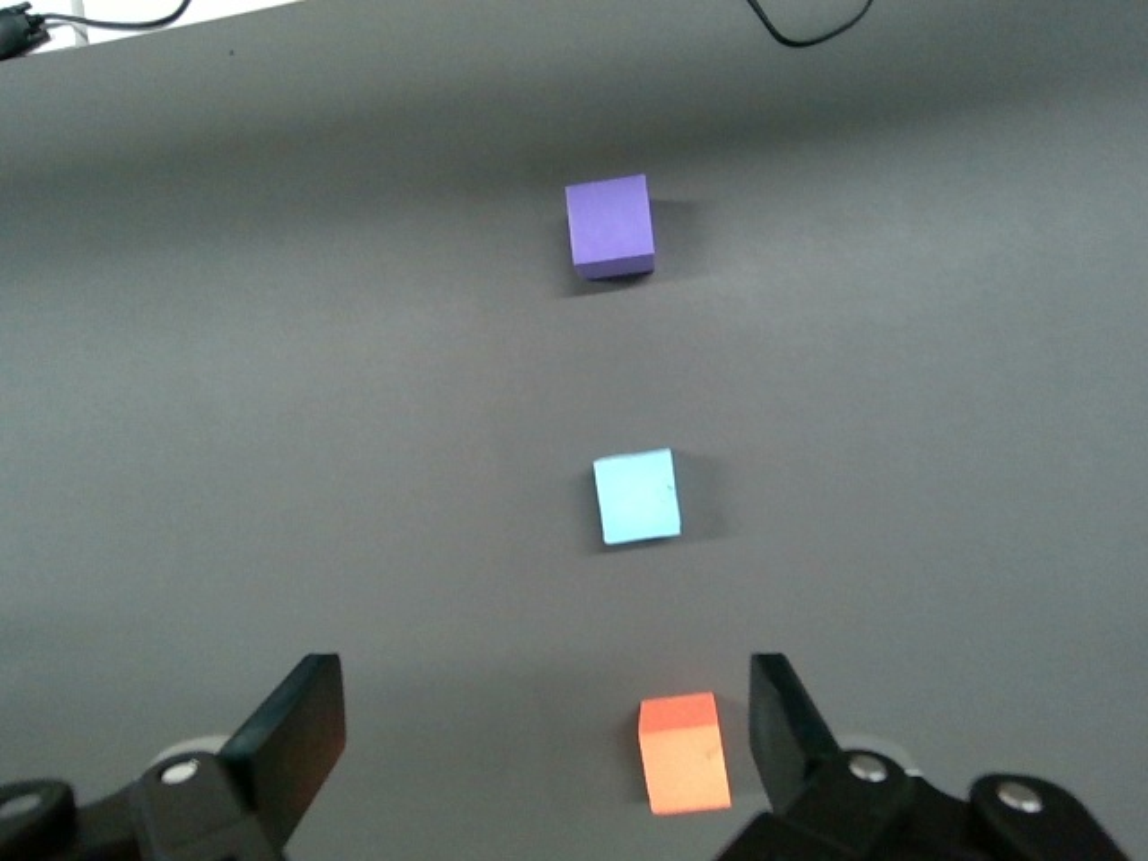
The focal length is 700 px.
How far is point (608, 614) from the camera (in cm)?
58.1
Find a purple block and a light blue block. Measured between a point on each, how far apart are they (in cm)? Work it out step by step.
Purple block: at (612, 232), depth ≈ 51.9 cm
Light blue block: at (635, 483), depth ≈ 52.6 cm
Offset in the image plane ≈ 18.9 cm
Depth offset = 52.6 − 51.9 = 0.7 cm
Straight-line distance = √(offset in the image plane² + depth offset²) = √(18.9² + 0.7²) = 18.9 cm
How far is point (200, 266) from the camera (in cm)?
61.9
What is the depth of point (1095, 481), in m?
0.53
